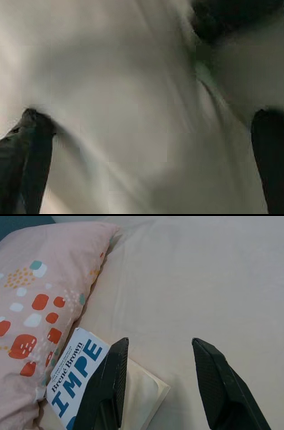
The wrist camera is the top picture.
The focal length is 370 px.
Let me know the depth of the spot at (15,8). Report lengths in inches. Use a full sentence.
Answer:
The spot at (15,8) has a depth from the camera of 3.4 inches.
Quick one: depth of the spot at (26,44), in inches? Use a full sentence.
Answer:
The spot at (26,44) has a depth from the camera of 3.6 inches.
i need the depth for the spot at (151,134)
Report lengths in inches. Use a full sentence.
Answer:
The camera is separated from the spot at (151,134) by 3.9 inches.
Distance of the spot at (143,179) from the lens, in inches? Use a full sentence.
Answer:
Measured from the camera, the spot at (143,179) is 4.0 inches away.
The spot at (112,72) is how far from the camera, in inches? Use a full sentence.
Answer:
The camera's distance to the spot at (112,72) comes out to 3.7 inches.
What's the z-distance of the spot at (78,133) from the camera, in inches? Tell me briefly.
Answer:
The depth of the spot at (78,133) is 3.7 inches.
